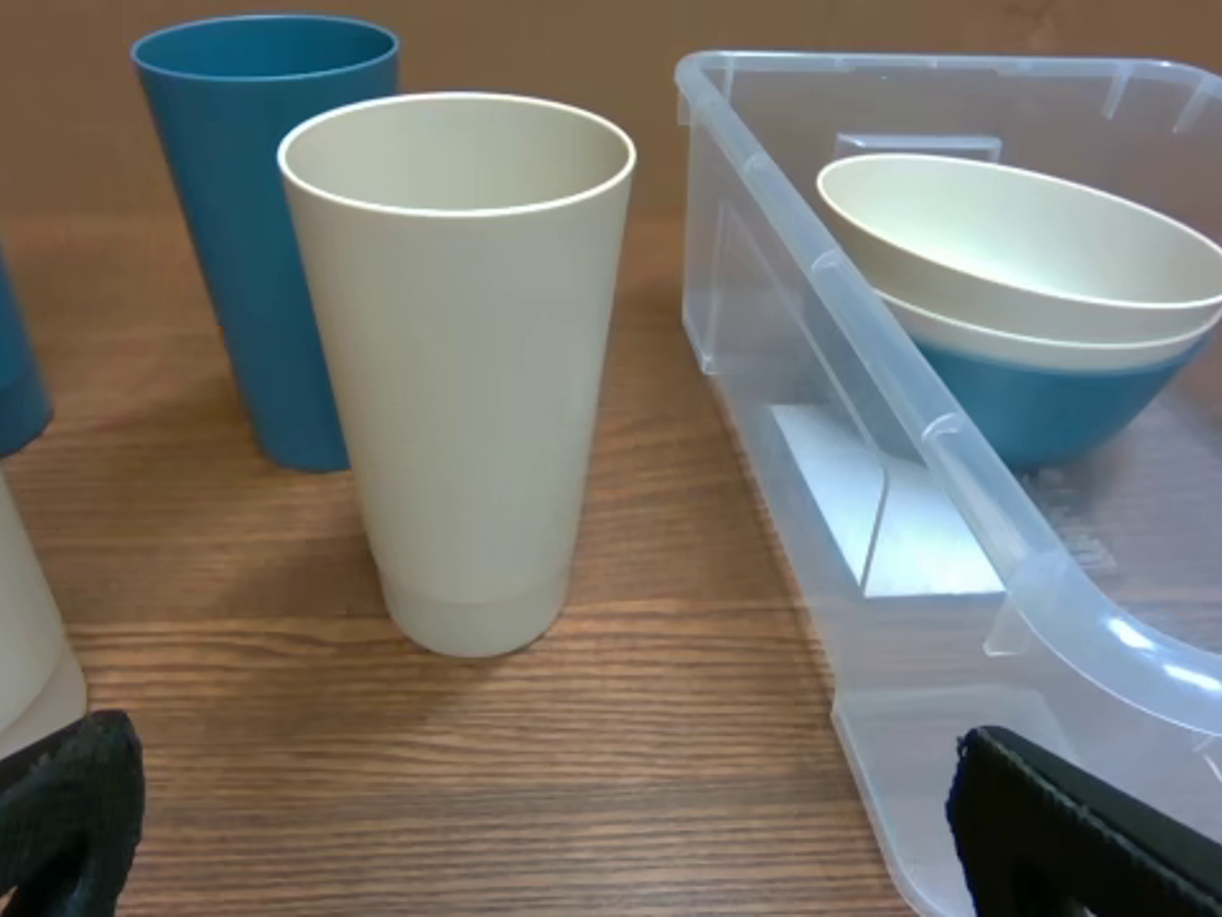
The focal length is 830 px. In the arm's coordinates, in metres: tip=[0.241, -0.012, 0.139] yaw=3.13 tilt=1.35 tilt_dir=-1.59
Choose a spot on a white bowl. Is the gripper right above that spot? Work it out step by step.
White bowl: pixel (1039, 258)
Going straight down, the gripper lands: below the picture
Offset right in the picture ≈ 0.245 m
Offset up in the picture ≈ 0.332 m
Picture right, in the arm's axes = (cos(yaw), sin(yaw)) = (cos(3.13), sin(3.13)) = (-1.000, 0.012)
Picture up, in the arm's axes = (-sin(yaw), cos(yaw)) = (-0.012, -1.000)
Move = offset right × picture right + offset up × picture up = 0.245 × (-1.000, 0.012) + 0.332 × (-0.012, -1.000) = (-0.249, -0.329) m
Goal = tip + move = (0.241, -0.012) + (-0.249, -0.329) = (-0.008, -0.341) m
Length of the move = √((-0.249)² + (-0.329)²) = 0.413 m
Lined up (within 0.02 m)? 0.413 ≥ 0.02, so no
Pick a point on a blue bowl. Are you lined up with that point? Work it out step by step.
Blue bowl: pixel (1045, 411)
Going straight down, the gripper lands: below the picture
Offset right in the picture ≈ 0.195 m
Offset up in the picture ≈ 0.210 m
Picture right, in the arm's axes = (cos(yaw), sin(yaw)) = (cos(3.13), sin(3.13)) = (-1.000, 0.012)
Picture up, in the arm's axes = (-sin(yaw), cos(yaw)) = (-0.012, -1.000)
Move = offset right × picture right + offset up × picture up = 0.195 × (-1.000, 0.012) + 0.210 × (-0.012, -1.000) = (-0.198, -0.208) m
Goal = tip + move = (0.241, -0.012) + (-0.198, -0.208) = (0.043, -0.220) m
Length of the move = √((-0.198)² + (-0.208)²) = 0.287 m
Lined up (within 0.02 m)? 0.287 ≥ 0.02, so no
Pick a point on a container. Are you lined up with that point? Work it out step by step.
Container: pixel (1101, 602)
Going straight down, the gripper lands: below the picture
Offset right in the picture ≈ 0.097 m
Offset up in the picture ≈ 0.044 m
Picture right, in the arm's axes = (cos(yaw), sin(yaw)) = (cos(3.13), sin(3.13)) = (-1.000, 0.012)
Picture up, in the arm's axes = (-sin(yaw), cos(yaw)) = (-0.012, -1.000)
Move = offset right × picture right + offset up × picture up = 0.097 × (-1.000, 0.012) + 0.044 × (-0.012, -1.000) = (-0.098, -0.043) m
Goal = tip + move = (0.241, -0.012) + (-0.098, -0.043) = (0.143, -0.055) m
Length of the move = √((-0.098)² + (-0.043)²) = 0.107 m
Lined up (within 0.02 m)? 0.107 ≥ 0.02, so no
